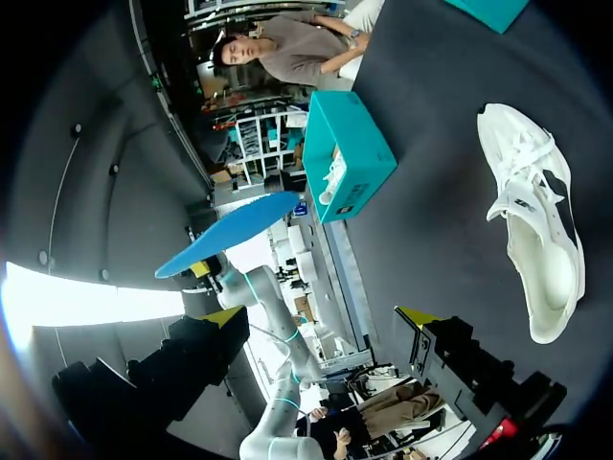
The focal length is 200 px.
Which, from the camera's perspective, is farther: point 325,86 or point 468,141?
point 325,86

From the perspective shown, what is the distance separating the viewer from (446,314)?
1.218ft

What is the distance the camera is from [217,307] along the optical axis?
14.254 ft

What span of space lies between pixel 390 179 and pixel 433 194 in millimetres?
157

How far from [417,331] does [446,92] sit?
374 mm

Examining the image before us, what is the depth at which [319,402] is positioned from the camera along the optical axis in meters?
3.999

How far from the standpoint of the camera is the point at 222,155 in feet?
11.055

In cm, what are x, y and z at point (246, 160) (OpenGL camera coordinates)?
(-158.5, 159.3, -384.4)

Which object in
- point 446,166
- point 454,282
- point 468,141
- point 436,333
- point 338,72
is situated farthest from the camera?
point 338,72

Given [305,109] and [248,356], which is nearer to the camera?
[305,109]

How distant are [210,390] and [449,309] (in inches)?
192.51

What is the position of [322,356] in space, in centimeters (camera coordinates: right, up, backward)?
(1.6, -295.2, -433.1)

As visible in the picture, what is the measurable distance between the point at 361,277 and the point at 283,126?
3574 mm

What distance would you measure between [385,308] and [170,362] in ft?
2.429

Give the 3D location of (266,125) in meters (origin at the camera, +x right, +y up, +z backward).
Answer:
(-1.036, 2.092, -3.296)

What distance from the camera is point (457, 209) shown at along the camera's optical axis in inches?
12.07

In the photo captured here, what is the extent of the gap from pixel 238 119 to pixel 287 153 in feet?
5.305

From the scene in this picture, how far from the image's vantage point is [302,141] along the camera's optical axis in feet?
12.241

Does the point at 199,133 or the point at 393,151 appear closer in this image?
the point at 393,151

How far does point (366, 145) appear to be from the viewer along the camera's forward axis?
0.443 m

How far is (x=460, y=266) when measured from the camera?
0.323 metres

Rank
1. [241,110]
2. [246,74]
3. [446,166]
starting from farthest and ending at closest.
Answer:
1. [246,74]
2. [241,110]
3. [446,166]

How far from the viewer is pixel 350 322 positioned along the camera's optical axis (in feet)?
4.040
